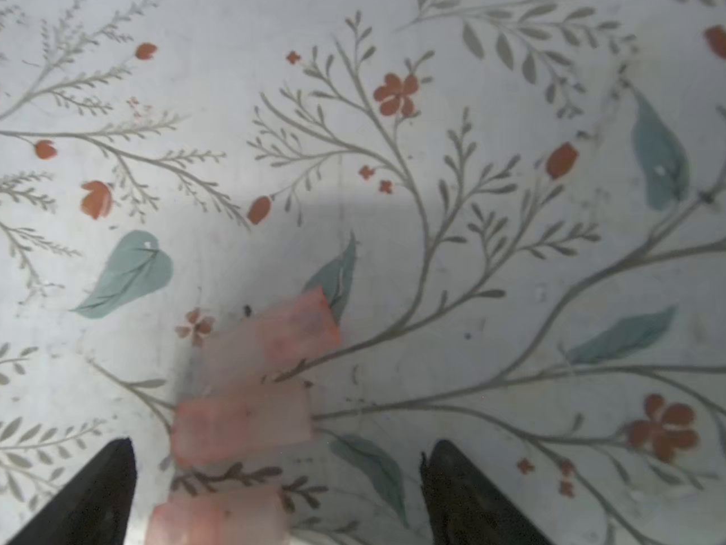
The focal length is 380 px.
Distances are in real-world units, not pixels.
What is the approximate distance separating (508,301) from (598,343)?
24 mm

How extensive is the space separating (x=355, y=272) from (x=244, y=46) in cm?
7.3

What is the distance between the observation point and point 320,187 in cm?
10.9

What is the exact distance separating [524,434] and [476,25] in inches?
4.19

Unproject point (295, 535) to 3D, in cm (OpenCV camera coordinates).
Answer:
(-2.0, 6.7, 10.7)

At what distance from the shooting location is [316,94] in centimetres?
11.0

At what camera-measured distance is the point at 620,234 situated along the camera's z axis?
11.7 cm

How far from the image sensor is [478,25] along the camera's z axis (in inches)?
4.51

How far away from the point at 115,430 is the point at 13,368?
0.038m

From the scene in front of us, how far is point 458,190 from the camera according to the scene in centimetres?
11.3

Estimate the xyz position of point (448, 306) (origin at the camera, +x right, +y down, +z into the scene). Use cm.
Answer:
(2.2, 0.8, 11.2)

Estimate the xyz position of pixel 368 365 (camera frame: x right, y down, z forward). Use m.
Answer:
(0.000, 0.024, 0.110)

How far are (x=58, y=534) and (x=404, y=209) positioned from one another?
10.1 centimetres

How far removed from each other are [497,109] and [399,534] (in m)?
0.112

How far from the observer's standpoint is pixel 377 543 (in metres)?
0.109

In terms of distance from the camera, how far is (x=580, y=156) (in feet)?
0.381

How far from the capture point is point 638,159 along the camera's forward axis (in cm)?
11.7

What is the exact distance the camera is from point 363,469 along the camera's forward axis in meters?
0.109
